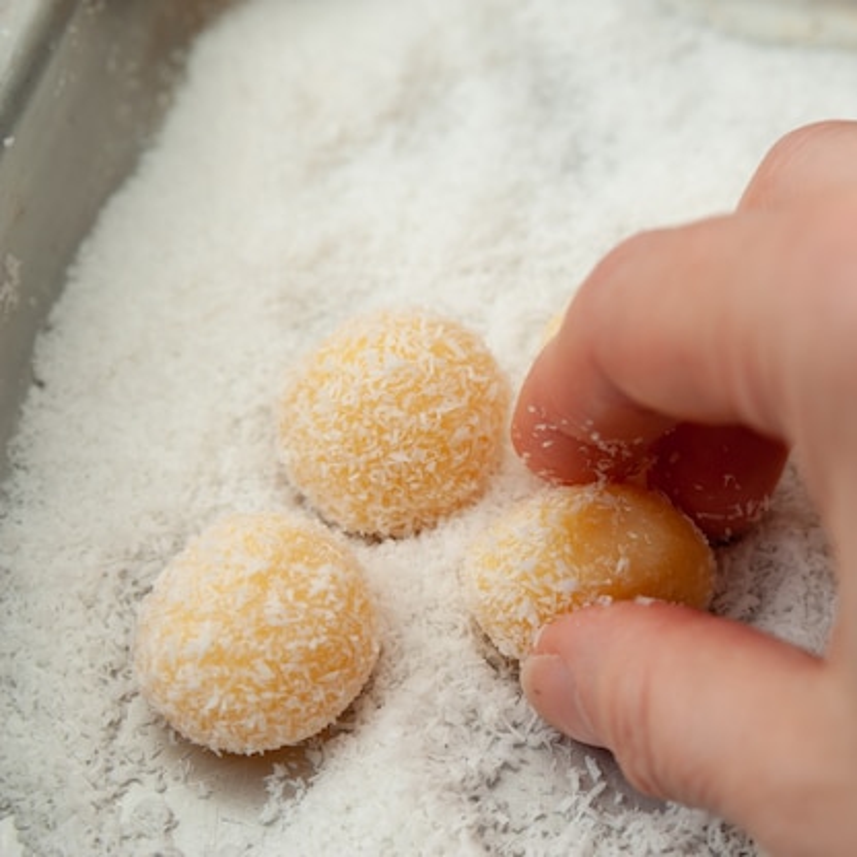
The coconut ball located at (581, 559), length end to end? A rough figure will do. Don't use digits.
twenty-eight millimetres

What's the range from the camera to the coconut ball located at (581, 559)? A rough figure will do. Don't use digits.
two hundred twenty-seven millimetres

